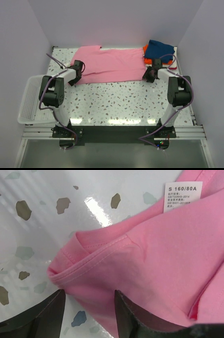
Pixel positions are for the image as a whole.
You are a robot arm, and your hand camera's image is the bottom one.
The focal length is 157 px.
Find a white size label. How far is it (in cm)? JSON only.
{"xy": [183, 195], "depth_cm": 14.2}
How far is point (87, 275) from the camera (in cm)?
14.4
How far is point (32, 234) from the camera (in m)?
0.157
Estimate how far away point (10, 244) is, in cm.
15.9
